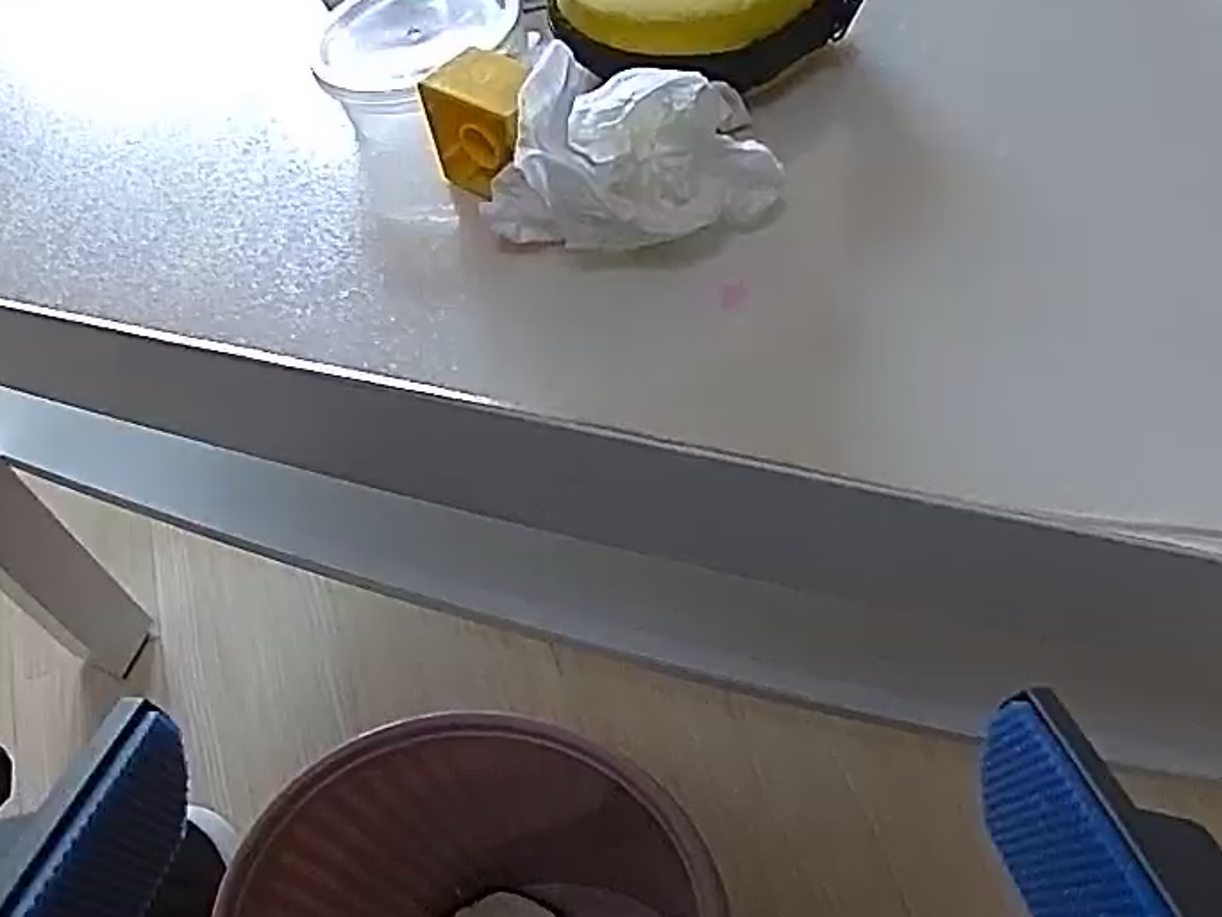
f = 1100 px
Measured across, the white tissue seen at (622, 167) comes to 42 mm.
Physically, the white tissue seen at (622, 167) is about 62 mm in length.
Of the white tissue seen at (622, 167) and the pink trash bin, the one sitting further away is the pink trash bin.
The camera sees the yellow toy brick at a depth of 251 mm.
